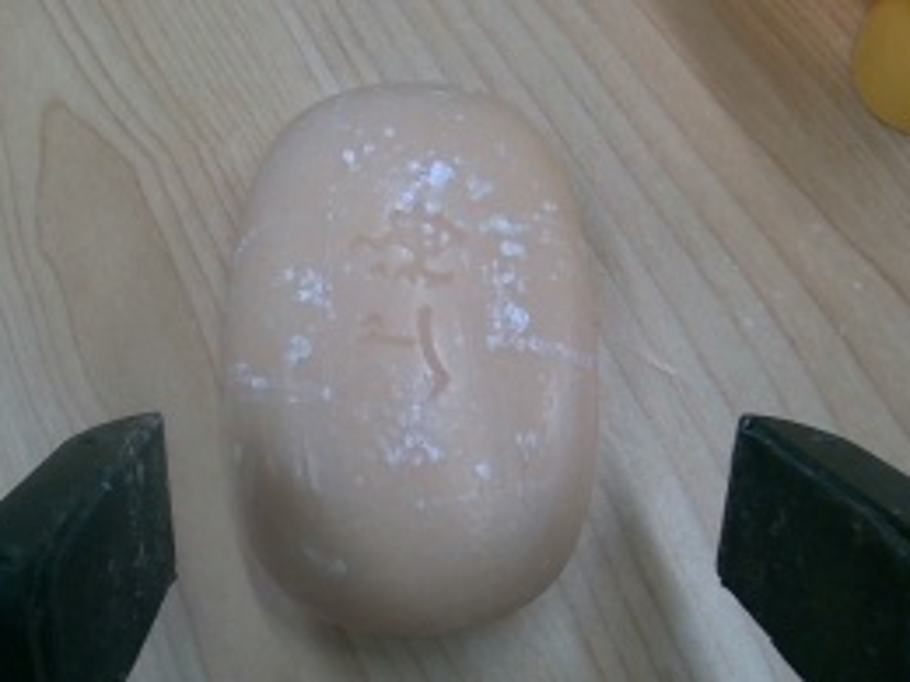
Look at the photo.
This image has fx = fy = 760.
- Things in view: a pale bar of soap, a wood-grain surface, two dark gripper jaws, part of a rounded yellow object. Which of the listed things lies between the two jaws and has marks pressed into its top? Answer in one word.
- Soap
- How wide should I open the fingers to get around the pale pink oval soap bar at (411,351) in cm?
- 5.5 centimeters, roughly.
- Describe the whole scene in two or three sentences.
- A pale pinkish-beige bar of soap with rounded ends lies on a light wood-grain surface, with worn marks pressed into its top and whitish specks across it. The dark jaws of a gripper reach in from the lower left and lower right. Part of a rounded yellow object shows at the upper right edge.
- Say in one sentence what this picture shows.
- A gripper's two dark jaws are open on either side of a pale, rounded bar of soap on a wood-grain surface.
